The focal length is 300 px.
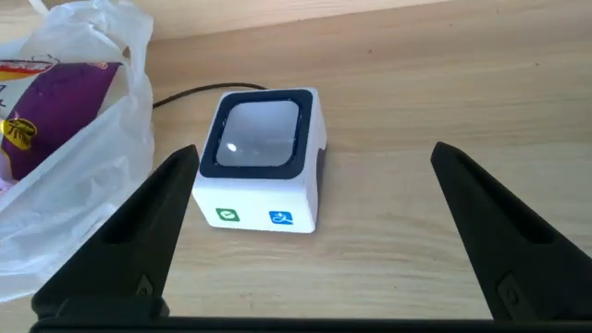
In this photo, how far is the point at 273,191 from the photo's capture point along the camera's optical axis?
8.05 inches

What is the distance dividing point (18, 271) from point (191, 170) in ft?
0.775

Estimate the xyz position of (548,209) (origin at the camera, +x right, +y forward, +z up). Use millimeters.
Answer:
(189, 223, -32)

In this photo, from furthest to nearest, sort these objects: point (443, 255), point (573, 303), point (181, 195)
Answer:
point (443, 255)
point (181, 195)
point (573, 303)

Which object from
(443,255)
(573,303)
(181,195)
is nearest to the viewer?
(573,303)

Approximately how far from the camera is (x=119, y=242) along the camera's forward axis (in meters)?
0.077

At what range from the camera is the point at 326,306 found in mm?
204

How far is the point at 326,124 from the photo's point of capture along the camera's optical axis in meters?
0.316

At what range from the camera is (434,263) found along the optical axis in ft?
0.693

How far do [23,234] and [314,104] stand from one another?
0.251 m

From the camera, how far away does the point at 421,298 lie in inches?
7.84

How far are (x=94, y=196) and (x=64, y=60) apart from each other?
208 millimetres

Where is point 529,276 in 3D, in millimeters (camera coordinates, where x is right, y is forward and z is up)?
(56, 71, -26)

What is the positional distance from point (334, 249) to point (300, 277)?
3.3cm

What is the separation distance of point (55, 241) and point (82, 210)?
0.031 metres

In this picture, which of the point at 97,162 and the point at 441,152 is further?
the point at 97,162

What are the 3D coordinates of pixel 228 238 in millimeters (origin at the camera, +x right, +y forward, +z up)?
(-55, 246, -58)

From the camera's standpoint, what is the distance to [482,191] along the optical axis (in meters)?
0.093

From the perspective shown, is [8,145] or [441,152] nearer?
[441,152]

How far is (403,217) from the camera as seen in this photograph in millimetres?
236

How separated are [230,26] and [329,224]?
39.2 cm

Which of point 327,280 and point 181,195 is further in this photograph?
point 327,280

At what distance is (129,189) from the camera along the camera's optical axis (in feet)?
0.926
